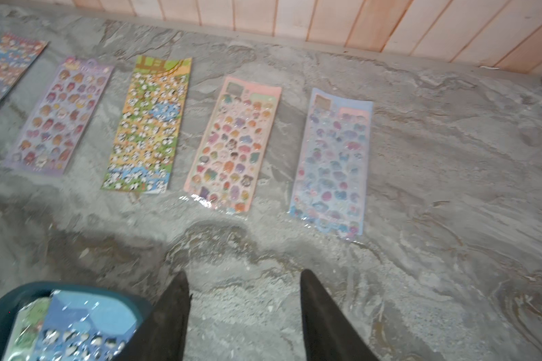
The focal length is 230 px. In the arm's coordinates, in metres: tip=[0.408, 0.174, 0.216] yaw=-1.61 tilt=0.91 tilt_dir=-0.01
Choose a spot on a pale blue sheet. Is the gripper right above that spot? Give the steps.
Pale blue sheet: pixel (330, 160)
Going straight down, the gripper lands at: (253, 275)
Offset right in the image ~ 0.109 m
Offset up in the image ~ 0.137 m
Image right, in the arm's axes = (cos(yaw), sin(yaw)) = (cos(-1.61), sin(-1.61)) = (-0.039, -0.999)
Image up, in the arm's axes = (-sin(yaw), cos(yaw)) = (0.999, -0.039)
Move = offset right * image right + offset up * image up = 0.109 * (-0.039, -0.999) + 0.137 * (0.999, -0.039) = (0.133, -0.114) m
Goal = tip + move = (0.408, 0.174) + (0.133, -0.114) = (0.541, 0.060) m
Distance to move = sqrt(0.133**2 + (-0.114)**2) = 0.175 m
Lined up (within 0.02 m)? 0.175 >= 0.02, so no
